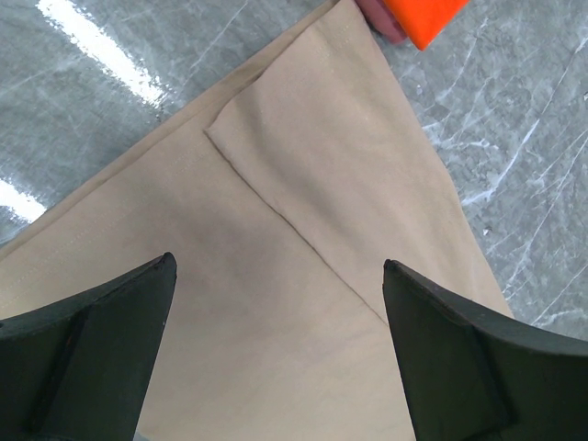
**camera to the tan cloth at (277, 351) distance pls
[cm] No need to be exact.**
About 29 centimeters.

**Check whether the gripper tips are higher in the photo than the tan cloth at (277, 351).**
Yes.

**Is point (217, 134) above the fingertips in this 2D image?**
Yes.

